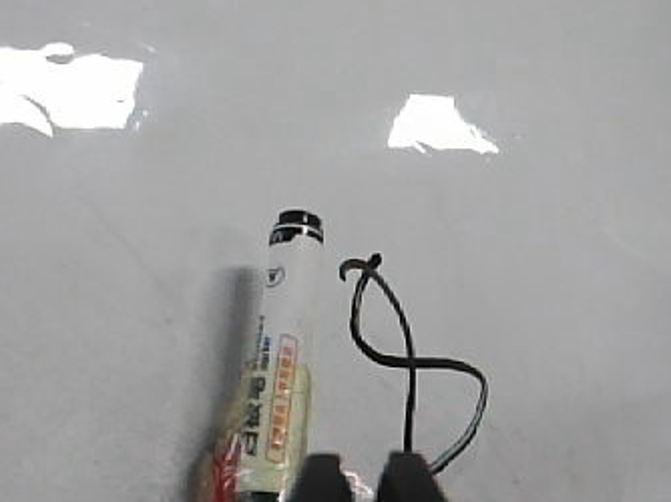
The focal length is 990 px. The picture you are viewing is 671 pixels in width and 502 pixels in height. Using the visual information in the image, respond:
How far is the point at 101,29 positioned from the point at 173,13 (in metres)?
0.028

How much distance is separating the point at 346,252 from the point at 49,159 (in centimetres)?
10.3

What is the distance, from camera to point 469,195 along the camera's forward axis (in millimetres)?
374

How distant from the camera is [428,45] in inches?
15.14

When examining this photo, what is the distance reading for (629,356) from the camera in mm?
419

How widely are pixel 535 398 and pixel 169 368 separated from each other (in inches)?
6.24

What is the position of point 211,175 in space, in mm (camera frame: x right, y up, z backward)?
(-36, 22, -292)

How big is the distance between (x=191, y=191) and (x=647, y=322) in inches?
9.45

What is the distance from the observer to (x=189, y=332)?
0.892 ft

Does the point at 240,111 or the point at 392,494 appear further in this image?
the point at 240,111

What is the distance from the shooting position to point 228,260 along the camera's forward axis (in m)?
0.287

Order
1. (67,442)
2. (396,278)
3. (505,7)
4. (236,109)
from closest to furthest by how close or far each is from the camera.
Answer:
1. (67,442)
2. (236,109)
3. (396,278)
4. (505,7)

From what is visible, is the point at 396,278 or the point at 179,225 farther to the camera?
the point at 396,278

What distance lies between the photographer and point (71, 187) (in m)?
0.260

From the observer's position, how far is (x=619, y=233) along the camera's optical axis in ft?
1.452

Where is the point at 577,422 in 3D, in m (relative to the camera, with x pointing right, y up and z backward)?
(0.093, -0.066, -0.380)

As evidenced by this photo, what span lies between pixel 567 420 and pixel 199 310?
0.168 meters

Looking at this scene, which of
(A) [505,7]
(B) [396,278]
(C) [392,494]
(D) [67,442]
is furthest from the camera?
(A) [505,7]

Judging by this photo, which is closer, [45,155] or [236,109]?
[45,155]

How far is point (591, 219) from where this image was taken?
42.9 cm

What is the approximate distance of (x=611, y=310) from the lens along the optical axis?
419 mm

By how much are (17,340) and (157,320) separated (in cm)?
4.0

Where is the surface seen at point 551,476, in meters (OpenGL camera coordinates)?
(0.079, -0.083, -0.361)
